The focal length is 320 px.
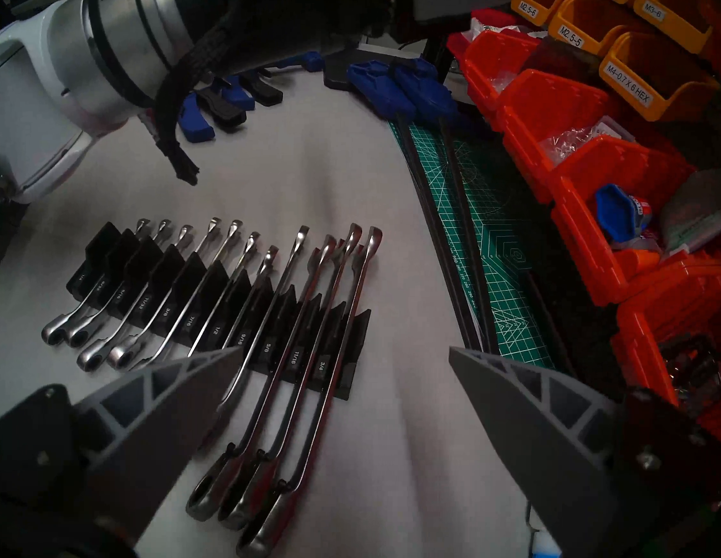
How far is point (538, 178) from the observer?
231mm

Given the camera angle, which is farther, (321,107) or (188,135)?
(321,107)

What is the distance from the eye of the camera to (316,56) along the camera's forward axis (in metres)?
0.457

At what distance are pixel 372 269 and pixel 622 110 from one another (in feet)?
0.989

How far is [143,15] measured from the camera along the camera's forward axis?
99 mm

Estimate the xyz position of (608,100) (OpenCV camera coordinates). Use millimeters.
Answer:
(248, -175, 262)

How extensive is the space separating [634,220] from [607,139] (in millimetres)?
58

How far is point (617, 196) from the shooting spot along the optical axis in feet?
0.652

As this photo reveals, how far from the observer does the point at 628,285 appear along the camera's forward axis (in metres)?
0.162

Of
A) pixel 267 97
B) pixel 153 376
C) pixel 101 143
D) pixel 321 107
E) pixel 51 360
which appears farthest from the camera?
pixel 321 107

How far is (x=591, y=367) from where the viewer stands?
0.893 ft

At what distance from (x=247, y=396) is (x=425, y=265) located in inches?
7.57

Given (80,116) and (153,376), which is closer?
(153,376)

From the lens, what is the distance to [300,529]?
170 mm

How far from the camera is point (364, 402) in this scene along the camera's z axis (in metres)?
0.221

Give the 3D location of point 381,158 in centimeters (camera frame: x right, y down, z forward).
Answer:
(2.7, -14.9, 37.8)

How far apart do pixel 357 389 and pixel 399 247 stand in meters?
0.144

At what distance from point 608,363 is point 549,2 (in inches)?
18.59

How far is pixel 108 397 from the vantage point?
6.2cm

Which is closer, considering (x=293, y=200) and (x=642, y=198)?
(x=642, y=198)

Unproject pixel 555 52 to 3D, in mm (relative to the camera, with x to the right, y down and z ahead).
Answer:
(182, -207, 245)

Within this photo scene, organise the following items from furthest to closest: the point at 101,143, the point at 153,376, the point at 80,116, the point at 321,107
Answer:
the point at 321,107
the point at 101,143
the point at 80,116
the point at 153,376

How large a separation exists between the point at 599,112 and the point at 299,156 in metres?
0.318
